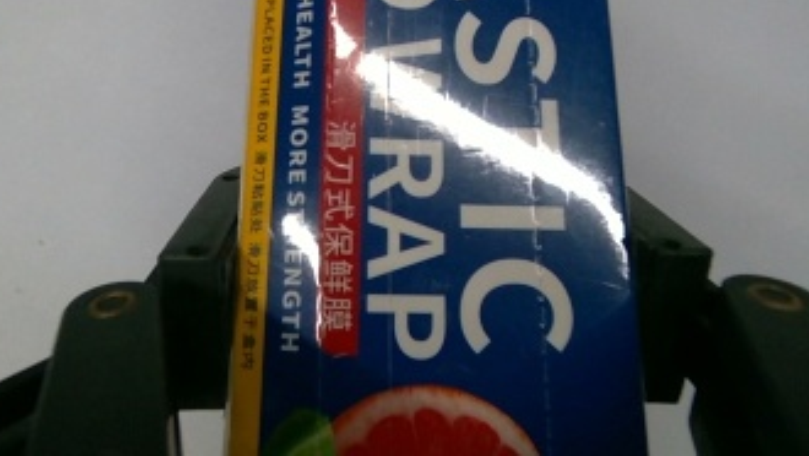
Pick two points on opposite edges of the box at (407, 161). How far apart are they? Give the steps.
Physical size ≈ 4.4 cm
Edges: (246, 161), (619, 161)
Apparent size = 619 - 246 = 373 px
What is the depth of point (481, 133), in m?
0.062
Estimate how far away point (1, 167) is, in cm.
15.2
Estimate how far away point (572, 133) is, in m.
0.062
